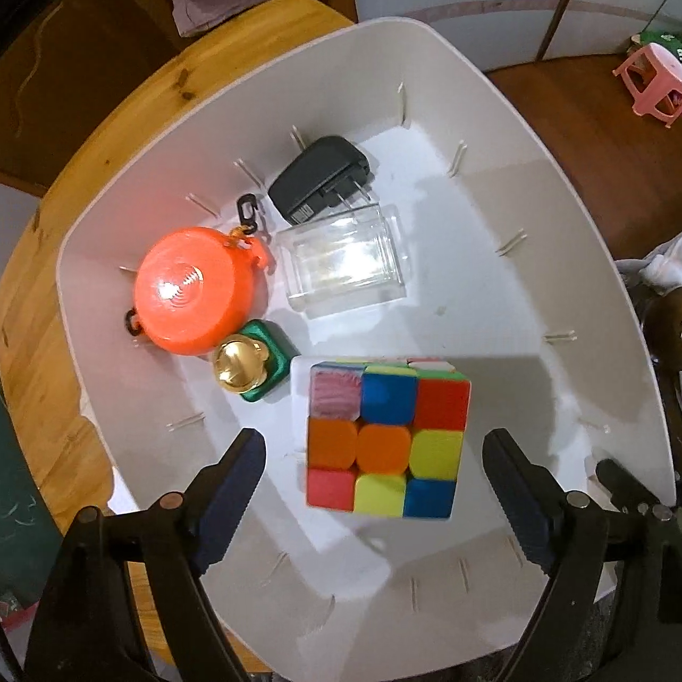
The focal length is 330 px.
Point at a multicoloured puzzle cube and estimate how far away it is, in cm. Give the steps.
Location: (386, 426)
Edge pixels: (308, 434), (462, 441)
Apparent size = sqrt((462 - 308)**2 + (441 - 434)**2) = 154 px
Actual size ~ 5.3 cm
Distance from the camera = focal length * actual size / apparent size = 330 * 5.3 / 154 = 11.4 cm
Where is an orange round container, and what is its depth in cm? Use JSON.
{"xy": [194, 289], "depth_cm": 15.7}
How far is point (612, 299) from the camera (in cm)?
10.4
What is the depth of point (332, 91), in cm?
14.0
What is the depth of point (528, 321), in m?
0.181
